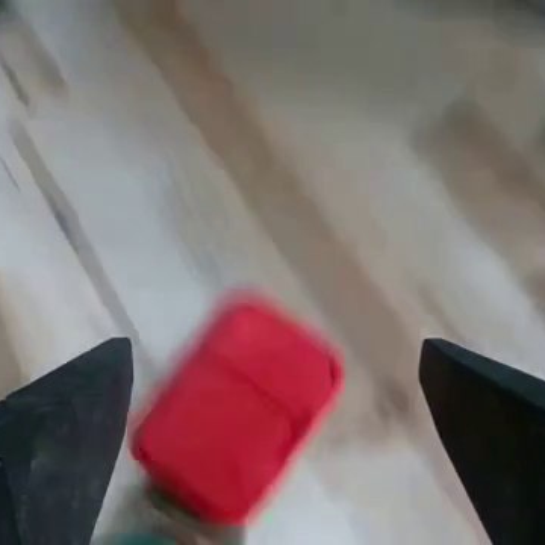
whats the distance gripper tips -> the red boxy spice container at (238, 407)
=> 5.0 cm
